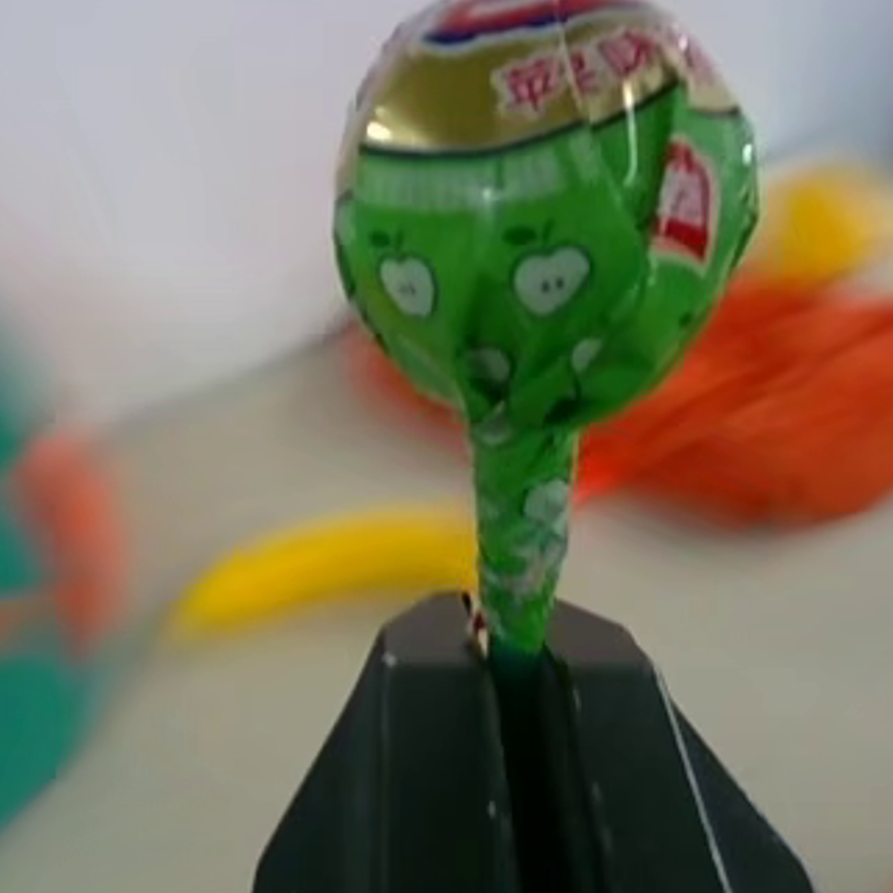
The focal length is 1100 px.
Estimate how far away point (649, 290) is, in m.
0.080
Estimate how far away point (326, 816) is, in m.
0.067
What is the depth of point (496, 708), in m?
0.076
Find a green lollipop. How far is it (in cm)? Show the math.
Position in the image: (543, 223)
Endpoints: (337, 208), (664, 375)
Size in the image = √((664 - 337)² + (375 - 208)²) = 367 px
True size ≈ 2.8 cm
Depth = focal length × true size / size in the image = 1100 × 2.8 / 367 = 8.4 cm
